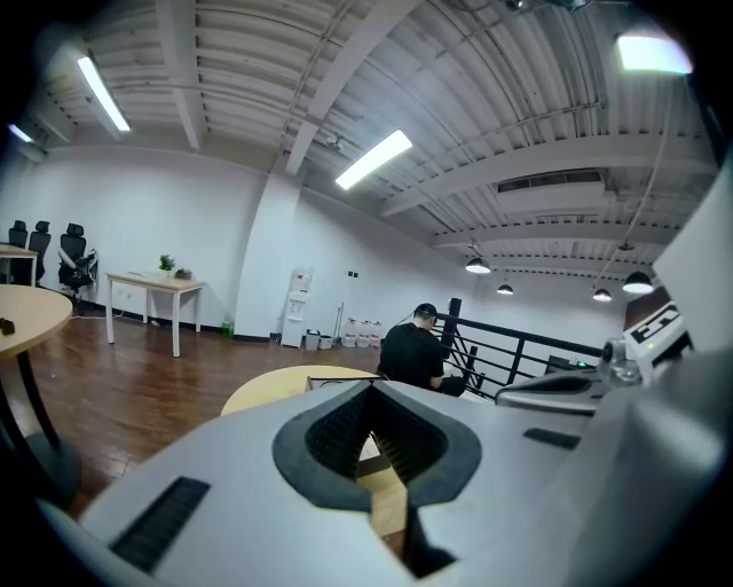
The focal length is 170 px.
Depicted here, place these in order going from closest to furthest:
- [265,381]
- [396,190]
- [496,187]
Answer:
[265,381] → [496,187] → [396,190]

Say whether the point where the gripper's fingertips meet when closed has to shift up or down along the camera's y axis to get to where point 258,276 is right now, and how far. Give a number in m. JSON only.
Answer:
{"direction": "up", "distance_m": 0.323}

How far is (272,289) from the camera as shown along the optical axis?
2.342m

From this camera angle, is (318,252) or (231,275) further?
(318,252)

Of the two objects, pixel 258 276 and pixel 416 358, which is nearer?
pixel 416 358

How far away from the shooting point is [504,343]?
422.5 cm

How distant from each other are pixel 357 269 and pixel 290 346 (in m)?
1.795

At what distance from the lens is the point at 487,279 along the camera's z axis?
5.387m

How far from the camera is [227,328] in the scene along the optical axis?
2095 millimetres

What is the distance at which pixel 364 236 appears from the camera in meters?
3.251

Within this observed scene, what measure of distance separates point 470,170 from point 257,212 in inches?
116.42

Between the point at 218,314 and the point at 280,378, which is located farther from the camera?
the point at 218,314

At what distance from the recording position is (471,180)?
1.771 m

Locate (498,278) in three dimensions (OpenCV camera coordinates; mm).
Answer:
(4390, -609, 5122)

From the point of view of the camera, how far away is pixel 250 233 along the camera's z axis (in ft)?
7.294

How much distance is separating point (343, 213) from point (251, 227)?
1565 millimetres

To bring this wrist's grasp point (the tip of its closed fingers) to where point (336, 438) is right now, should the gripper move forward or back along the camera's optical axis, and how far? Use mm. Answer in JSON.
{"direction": "back", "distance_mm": 29}

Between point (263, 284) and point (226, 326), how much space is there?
857 millimetres

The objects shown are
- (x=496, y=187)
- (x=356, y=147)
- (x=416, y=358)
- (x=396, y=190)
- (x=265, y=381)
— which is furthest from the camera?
(x=396, y=190)

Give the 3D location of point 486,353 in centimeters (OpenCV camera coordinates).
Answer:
(338.4, 169.5, 437.9)

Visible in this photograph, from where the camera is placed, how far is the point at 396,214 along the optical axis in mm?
3500

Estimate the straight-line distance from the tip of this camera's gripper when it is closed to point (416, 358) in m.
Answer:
1.181

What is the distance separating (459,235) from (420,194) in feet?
5.727

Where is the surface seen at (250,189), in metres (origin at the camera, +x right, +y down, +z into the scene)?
(-1.835, -1.624, 2.090)

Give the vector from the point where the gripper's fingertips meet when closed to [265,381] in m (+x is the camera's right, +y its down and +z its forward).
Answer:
(-0.336, 0.213, 0.349)

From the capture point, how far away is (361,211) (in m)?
3.109

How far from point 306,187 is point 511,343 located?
20.433 ft
